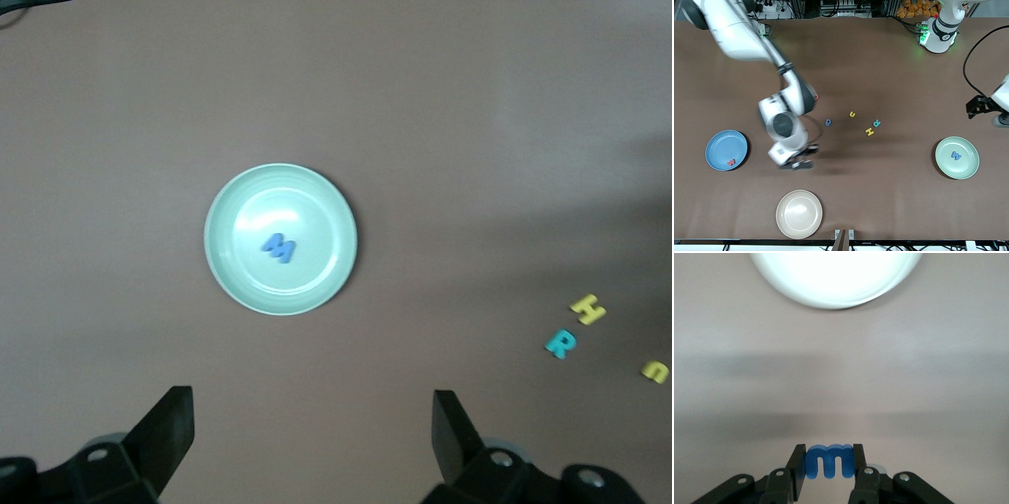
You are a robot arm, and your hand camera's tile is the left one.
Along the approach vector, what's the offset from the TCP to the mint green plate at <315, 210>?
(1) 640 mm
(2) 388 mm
2
